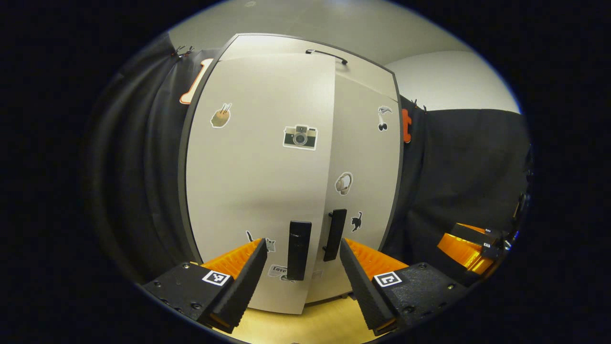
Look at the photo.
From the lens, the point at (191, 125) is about 21.1 centimeters away.
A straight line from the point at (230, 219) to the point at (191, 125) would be 20.8 centimeters long.
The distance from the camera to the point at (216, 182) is 22.7 centimeters.
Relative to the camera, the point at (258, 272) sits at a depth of 10.1 centimeters.
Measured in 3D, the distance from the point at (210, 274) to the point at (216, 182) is 19.8 centimeters.
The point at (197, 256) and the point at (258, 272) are 27.3 centimeters apart.
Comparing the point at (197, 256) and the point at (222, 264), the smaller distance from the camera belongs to the point at (222, 264).
